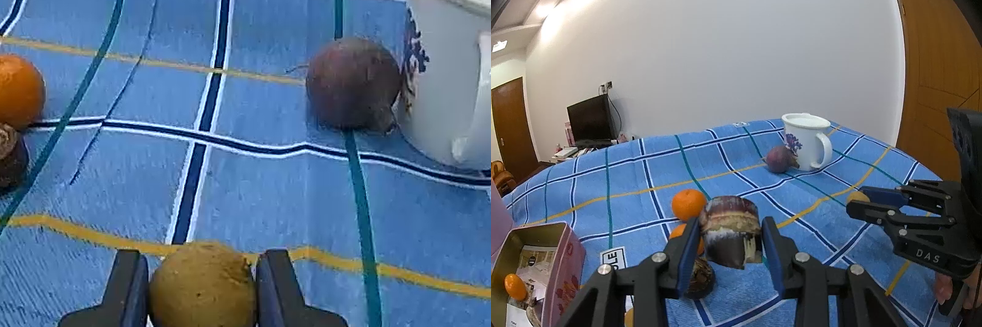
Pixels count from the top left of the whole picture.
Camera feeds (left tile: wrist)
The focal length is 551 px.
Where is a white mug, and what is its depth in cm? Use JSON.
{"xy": [482, 56], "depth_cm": 21.3}
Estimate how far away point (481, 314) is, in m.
0.181
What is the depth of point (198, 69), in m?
0.340
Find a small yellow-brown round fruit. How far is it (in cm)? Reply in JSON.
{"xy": [202, 301], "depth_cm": 10.7}
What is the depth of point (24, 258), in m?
0.199
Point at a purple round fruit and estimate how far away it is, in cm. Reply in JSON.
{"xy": [353, 82], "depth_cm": 26.8}
